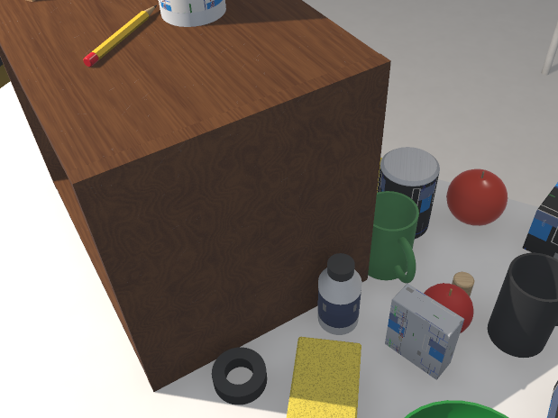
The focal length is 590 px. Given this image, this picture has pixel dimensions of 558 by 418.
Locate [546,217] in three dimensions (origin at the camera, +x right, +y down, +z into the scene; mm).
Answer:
(330, 11, 735)

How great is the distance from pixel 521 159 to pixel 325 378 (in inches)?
59.11

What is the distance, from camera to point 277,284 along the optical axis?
2.166ft

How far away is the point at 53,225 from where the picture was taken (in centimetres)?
85.3

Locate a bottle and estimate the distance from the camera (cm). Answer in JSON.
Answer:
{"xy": [339, 295], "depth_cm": 65.5}

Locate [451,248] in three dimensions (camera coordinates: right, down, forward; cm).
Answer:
(23.0, 5.2, 79.5)

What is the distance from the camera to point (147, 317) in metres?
0.576

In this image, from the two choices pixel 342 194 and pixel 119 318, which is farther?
pixel 119 318

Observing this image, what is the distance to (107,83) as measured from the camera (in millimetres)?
530

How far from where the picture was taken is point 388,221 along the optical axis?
77.6 cm

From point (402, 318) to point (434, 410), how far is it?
97 millimetres

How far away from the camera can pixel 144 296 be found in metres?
0.555

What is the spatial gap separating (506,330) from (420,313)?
4.52 inches

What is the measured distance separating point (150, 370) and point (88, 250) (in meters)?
0.233

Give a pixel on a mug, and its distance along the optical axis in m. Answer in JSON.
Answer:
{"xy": [394, 240], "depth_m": 0.707}

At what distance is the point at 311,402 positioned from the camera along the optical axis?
606 millimetres

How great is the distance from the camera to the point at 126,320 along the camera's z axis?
0.562 meters

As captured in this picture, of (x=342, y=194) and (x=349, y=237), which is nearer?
(x=342, y=194)
